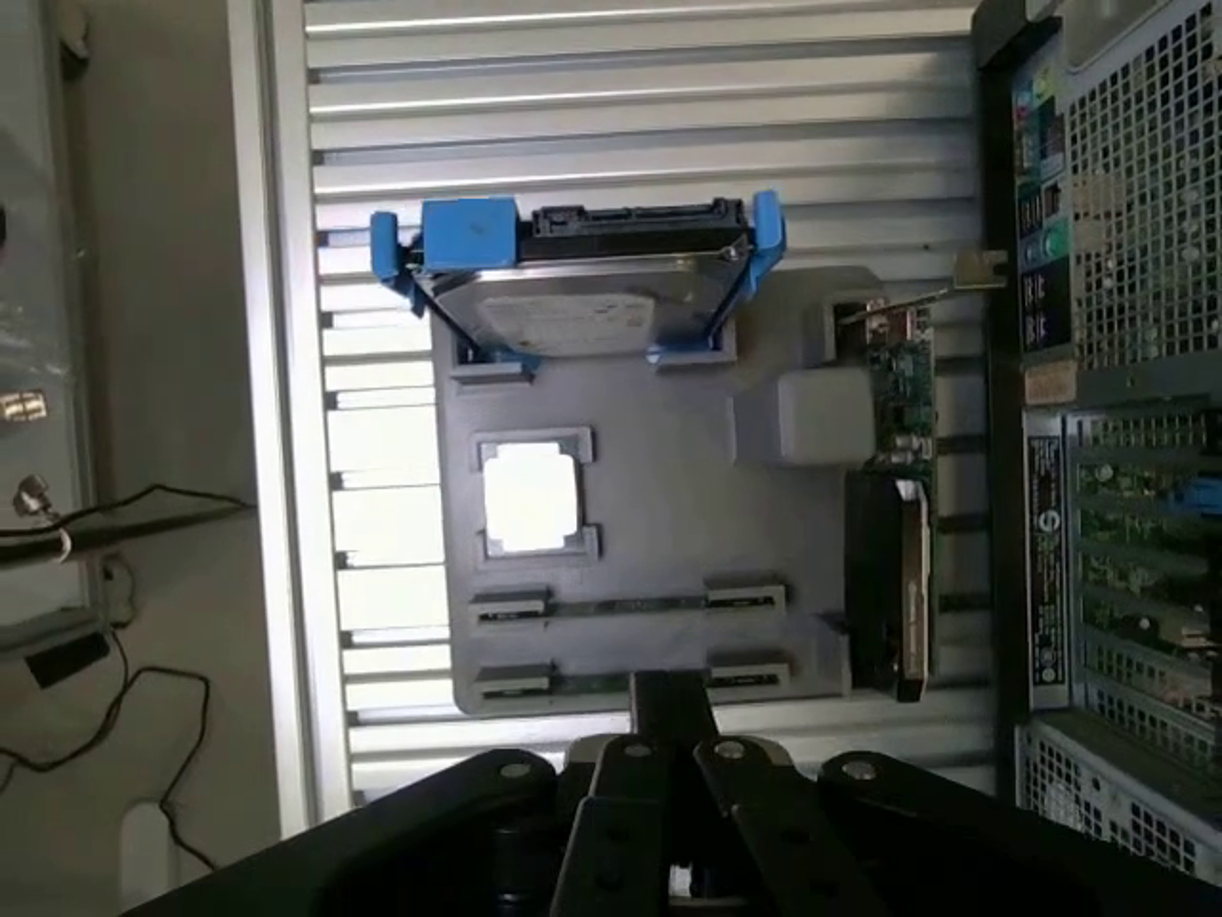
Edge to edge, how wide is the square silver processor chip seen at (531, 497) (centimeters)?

Around 4.3cm, I'd say.

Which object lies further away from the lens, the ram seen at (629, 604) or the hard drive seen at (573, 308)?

The farther one is the ram.

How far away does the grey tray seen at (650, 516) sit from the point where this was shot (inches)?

The camera is 14.3in from the grey tray seen at (650, 516).

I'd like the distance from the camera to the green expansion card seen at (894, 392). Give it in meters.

The depth is 0.305m.

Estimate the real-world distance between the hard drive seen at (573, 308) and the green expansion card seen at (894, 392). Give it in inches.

~5.4in

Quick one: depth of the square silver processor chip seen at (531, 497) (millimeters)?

351mm or so.

